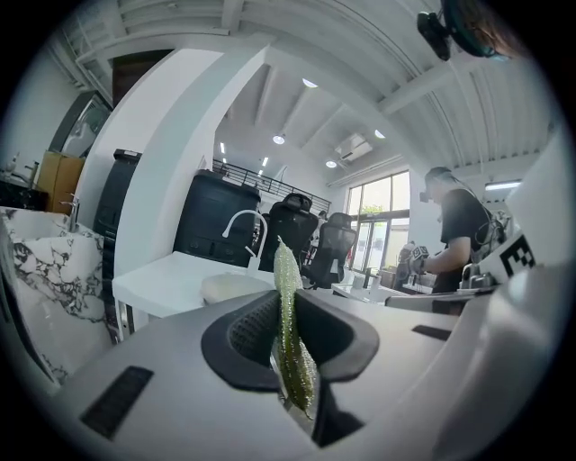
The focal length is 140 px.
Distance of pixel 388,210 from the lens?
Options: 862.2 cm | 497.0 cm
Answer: 497.0 cm
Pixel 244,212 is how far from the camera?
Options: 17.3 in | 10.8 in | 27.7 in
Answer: 27.7 in
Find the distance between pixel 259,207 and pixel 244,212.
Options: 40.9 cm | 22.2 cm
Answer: 40.9 cm
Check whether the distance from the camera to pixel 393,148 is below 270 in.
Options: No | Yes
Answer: Yes
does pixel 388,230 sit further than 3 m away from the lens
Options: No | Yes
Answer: Yes
